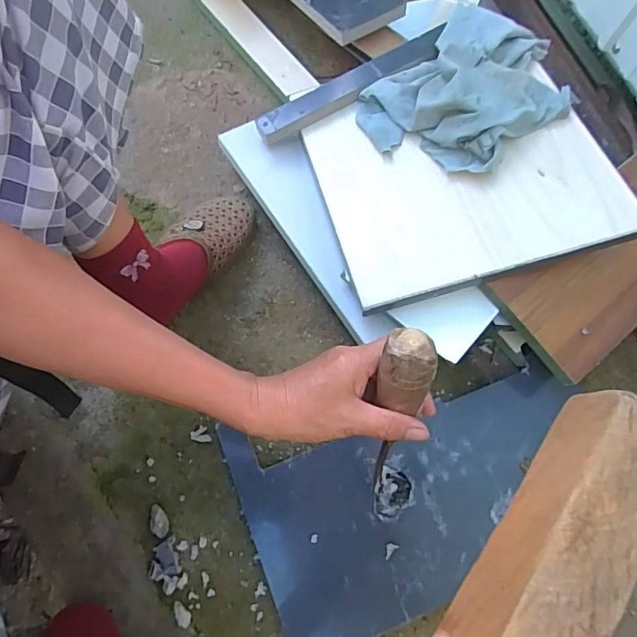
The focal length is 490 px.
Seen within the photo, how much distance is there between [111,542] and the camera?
0.473 metres

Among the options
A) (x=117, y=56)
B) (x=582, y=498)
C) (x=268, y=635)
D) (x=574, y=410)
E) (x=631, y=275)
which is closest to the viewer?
(x=582, y=498)

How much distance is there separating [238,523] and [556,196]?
1.508 ft

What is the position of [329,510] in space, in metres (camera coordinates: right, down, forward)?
(0.008, 0.185, 0.488)

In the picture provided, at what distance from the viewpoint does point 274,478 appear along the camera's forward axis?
1.624ft

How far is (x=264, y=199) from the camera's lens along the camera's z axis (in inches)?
22.55

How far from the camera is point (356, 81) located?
1.897ft

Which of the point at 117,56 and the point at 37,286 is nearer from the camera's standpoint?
the point at 37,286

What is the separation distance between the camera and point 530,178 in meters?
0.527

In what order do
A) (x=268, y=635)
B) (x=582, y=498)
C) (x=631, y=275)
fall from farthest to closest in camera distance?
1. (x=631, y=275)
2. (x=268, y=635)
3. (x=582, y=498)

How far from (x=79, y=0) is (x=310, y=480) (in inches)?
17.82

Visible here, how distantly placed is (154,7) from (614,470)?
821 mm

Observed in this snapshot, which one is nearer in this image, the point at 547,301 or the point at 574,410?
the point at 574,410

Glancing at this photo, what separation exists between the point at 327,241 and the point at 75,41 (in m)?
0.309

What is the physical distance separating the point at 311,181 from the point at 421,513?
37.2cm

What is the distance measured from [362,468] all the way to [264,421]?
0.699 feet

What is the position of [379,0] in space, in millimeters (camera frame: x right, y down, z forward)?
(75, -402, 613)

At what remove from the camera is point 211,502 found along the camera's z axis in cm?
49.4

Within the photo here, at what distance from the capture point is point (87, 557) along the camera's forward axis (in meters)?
0.466

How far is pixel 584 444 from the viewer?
11.13 inches

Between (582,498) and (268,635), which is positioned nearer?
(582,498)

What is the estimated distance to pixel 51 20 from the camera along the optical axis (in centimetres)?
27.3

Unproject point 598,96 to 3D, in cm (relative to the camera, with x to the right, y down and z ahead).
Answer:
(37.8, -30.3, 69.5)
